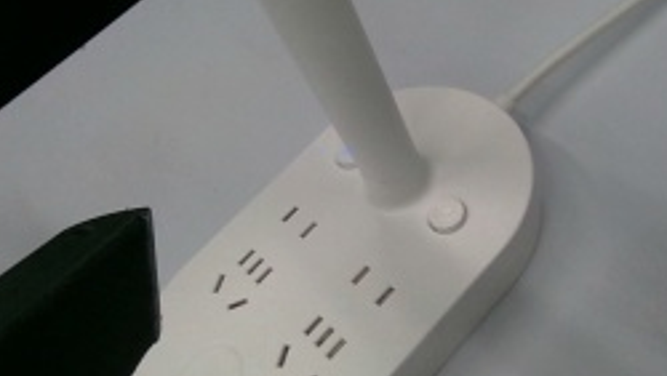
Comparing pixel (17, 177) and pixel (425, 153), the more distant object is pixel (17, 177).
Comparing pixel (142, 41) and pixel (654, 193), the more distant object is pixel (142, 41).
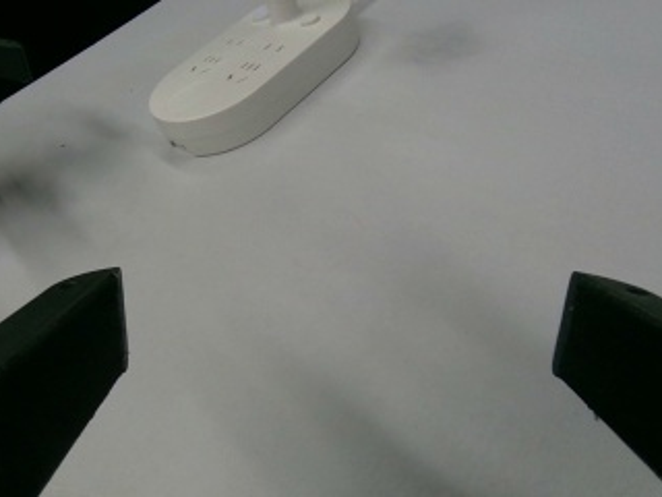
Comparing pixel (534, 404) and pixel (466, 121), the more distant object is pixel (466, 121).
Comparing pixel (369, 206) and pixel (377, 406), the more distant object is pixel (369, 206).
